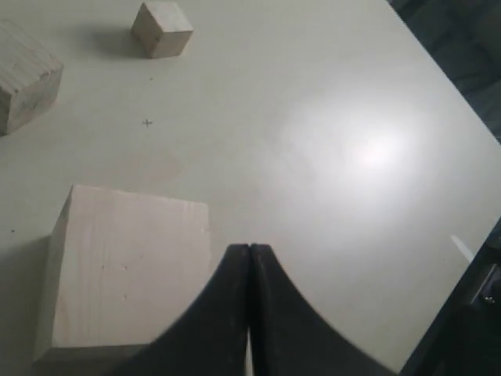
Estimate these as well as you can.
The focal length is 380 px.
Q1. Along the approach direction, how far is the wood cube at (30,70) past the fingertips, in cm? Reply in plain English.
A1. Along where the gripper points, the separation between its tips and the wood cube at (30,70) is 16.8cm.

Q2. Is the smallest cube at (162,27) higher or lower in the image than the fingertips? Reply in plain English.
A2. The smallest cube at (162,27) is higher in the image.

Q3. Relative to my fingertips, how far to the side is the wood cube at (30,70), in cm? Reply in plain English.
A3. The lateral offset of the wood cube at (30,70) from the gripper fingertips is 14.9cm to the left.

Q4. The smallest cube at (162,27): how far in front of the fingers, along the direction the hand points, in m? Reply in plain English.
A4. Along the tool axis, the smallest cube at (162,27) sits beyond the tool tip by 0.293m.

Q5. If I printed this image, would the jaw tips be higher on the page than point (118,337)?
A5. Yes.

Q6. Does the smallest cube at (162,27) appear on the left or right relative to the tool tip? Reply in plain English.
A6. Relative to my fingers, the smallest cube at (162,27) is on my left.

